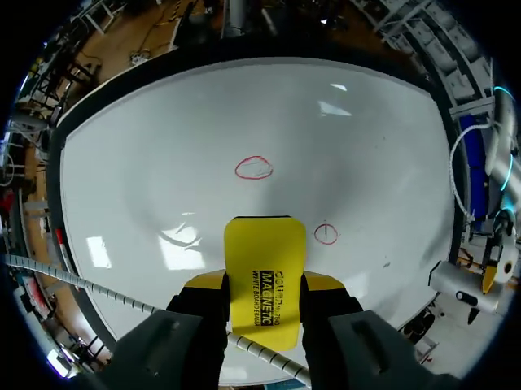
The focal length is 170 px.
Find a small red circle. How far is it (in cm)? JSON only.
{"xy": [326, 234], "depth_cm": 19.6}
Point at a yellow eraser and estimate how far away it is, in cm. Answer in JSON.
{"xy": [265, 257], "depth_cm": 9.0}
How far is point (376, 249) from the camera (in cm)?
20.7
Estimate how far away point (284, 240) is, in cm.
9.1
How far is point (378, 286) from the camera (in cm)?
21.3
